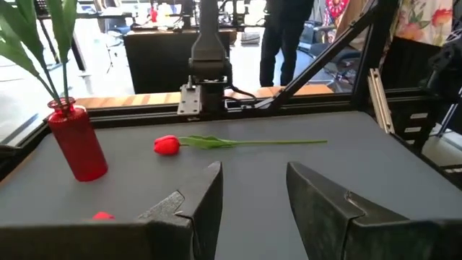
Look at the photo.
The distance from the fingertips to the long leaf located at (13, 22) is 0.30 m.
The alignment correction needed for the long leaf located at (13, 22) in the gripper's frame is 0.24 m left and 0.08 m up.
